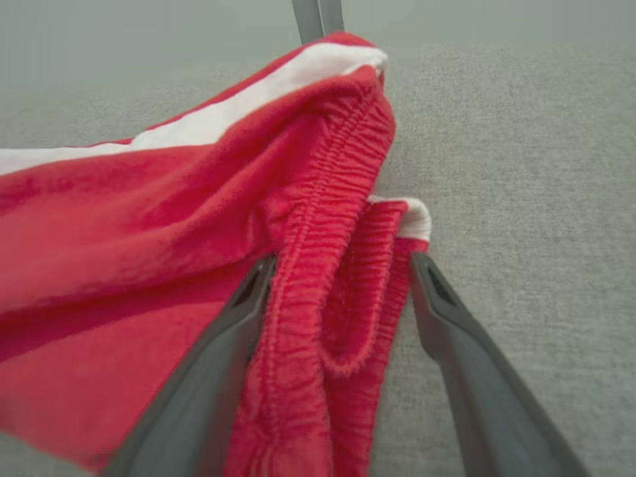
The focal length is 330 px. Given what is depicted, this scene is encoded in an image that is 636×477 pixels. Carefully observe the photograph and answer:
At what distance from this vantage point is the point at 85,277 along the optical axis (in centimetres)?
10.2

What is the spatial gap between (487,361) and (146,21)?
0.711m

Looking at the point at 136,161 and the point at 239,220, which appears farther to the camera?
the point at 136,161

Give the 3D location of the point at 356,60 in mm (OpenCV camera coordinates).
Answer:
(13, -60, 108)

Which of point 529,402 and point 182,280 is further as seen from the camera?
point 182,280

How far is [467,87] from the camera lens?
0.576 ft

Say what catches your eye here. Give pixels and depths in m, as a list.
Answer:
- red fabric [71,264]: 0.104 m

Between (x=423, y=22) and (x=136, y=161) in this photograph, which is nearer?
(x=136, y=161)

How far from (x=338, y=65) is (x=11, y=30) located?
33.68 inches

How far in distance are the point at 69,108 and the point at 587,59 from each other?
35.9 centimetres

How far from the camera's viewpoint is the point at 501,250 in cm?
10.9

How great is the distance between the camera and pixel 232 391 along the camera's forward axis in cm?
7.3

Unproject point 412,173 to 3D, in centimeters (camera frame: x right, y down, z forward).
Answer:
(4.1, -2.8, 13.8)

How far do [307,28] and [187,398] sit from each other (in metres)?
0.578

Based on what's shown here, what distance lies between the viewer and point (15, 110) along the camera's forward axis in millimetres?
286

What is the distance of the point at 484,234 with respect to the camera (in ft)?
0.373

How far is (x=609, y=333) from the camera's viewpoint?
8.7cm

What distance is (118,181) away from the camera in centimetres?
13.7
